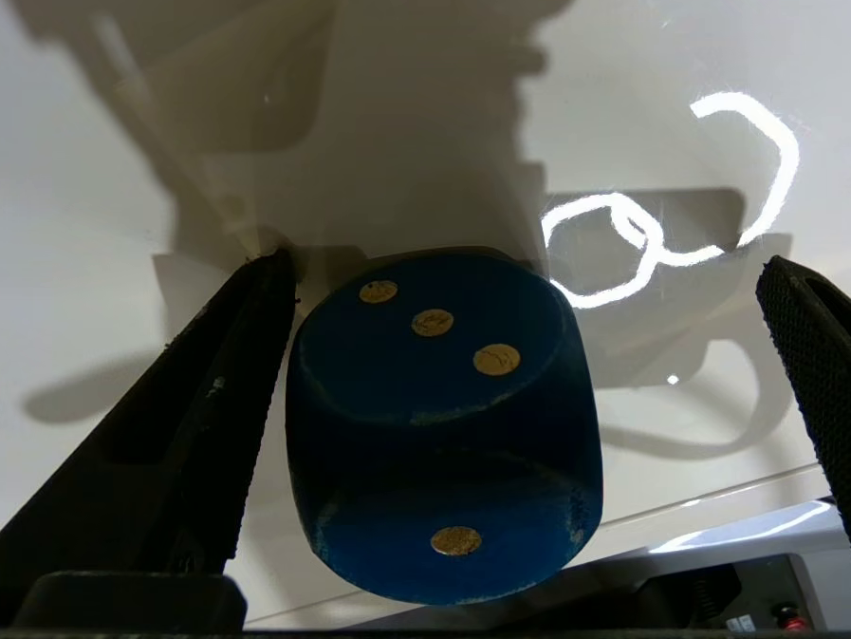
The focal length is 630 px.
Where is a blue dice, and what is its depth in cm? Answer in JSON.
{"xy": [445, 466], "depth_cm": 9.5}
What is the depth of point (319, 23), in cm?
10.5
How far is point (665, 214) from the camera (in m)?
0.131
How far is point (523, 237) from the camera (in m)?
0.133
